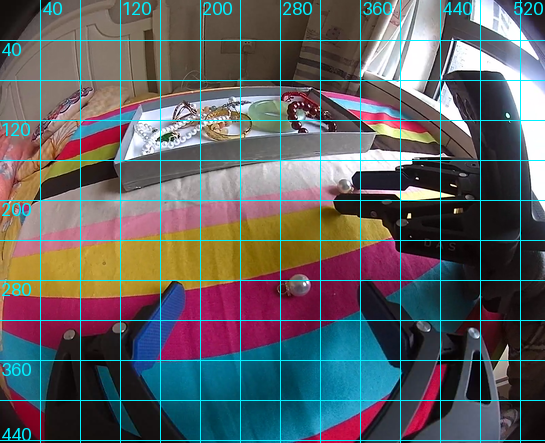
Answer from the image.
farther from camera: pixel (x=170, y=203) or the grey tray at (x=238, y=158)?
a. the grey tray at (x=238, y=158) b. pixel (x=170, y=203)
a.

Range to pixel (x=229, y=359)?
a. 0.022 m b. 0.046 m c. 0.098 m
c.

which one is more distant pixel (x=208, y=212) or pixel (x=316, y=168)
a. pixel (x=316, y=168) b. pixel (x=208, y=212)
a.

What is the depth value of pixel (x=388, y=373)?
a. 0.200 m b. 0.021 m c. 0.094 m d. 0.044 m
c.

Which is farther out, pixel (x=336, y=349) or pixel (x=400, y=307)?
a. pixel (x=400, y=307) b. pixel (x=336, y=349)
b.

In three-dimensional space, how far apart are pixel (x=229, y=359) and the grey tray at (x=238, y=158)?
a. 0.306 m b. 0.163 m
b.

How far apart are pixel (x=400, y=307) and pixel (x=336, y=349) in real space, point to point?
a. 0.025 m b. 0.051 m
b.

